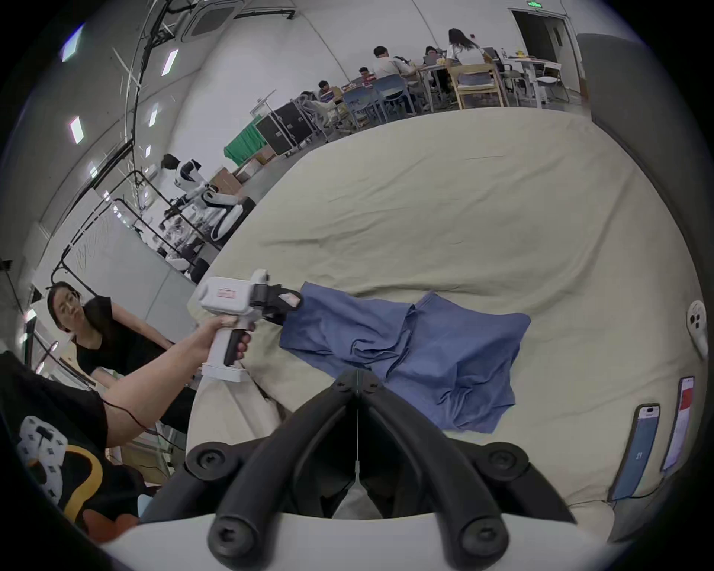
Along the viewing direction, how far away is point <236, 147> in millimetres? Number only.
6507
What is the distance between the camera and point <353, 217> in millimetres? Number only.
583
how far away is point <430, 264> from the camera in this shot
Use millimetres. Number only.
378
What's the depth to point <245, 231> in millimetres? Number only.
1012
